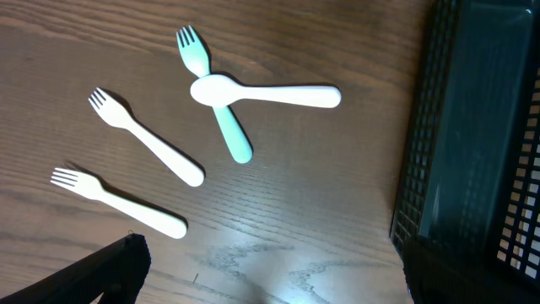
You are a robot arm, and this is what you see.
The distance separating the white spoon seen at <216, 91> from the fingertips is twenty-three centimetres.
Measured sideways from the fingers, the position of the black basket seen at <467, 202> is twenty-one centimetres right.
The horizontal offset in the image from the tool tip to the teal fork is eight centimetres left.
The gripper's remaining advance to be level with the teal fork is twenty-three centimetres.
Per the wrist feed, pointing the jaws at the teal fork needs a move up.
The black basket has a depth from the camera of twenty-nine centimetres.
